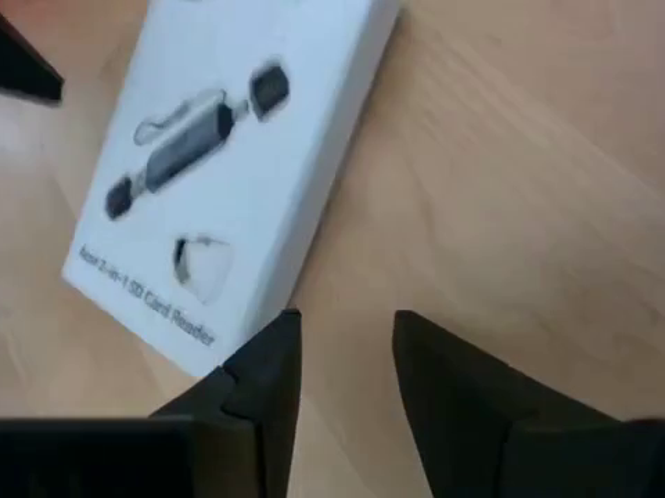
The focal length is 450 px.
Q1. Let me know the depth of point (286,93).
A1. roughly 11.6 cm

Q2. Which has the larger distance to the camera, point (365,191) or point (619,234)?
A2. point (365,191)

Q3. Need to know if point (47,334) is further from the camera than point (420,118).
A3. yes

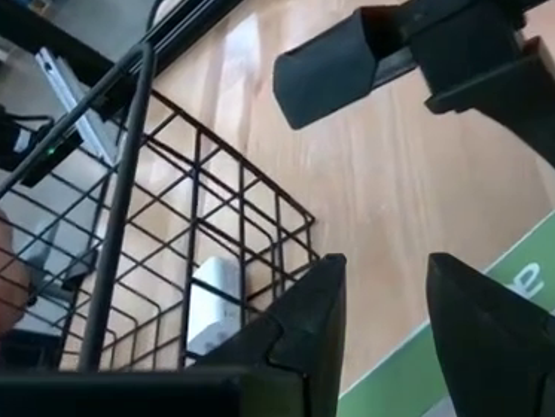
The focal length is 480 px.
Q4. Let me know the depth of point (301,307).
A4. roughly 7.7 cm

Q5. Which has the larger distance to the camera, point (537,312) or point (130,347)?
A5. point (130,347)

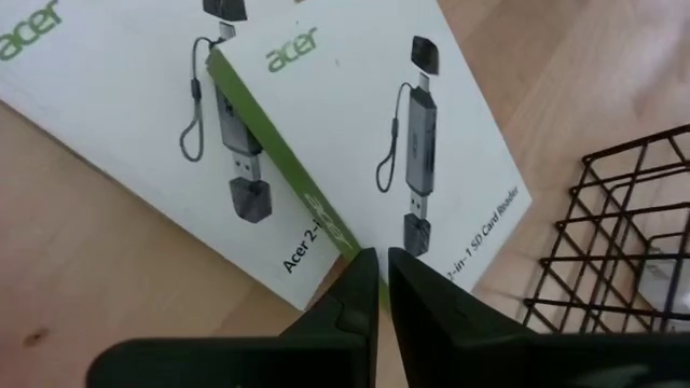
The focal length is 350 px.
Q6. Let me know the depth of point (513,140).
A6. roughly 19.0 cm

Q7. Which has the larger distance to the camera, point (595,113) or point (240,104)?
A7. point (595,113)

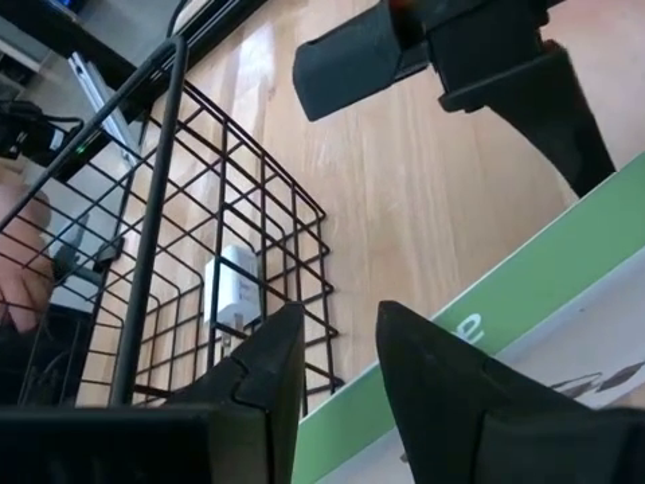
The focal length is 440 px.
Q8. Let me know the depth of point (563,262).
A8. roughly 11.1 cm

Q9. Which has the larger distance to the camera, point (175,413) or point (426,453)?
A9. point (426,453)

